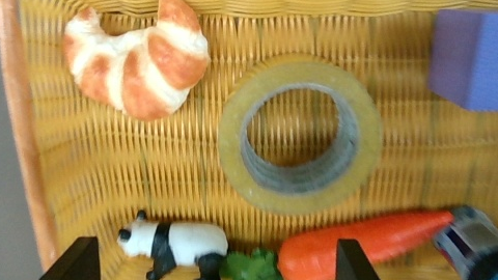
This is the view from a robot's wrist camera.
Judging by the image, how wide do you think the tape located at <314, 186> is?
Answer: about 4.4 in
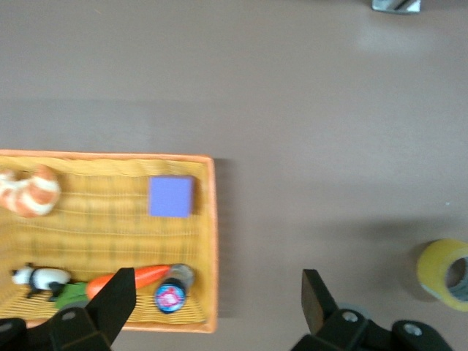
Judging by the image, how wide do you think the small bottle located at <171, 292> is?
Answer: about 1.6 in
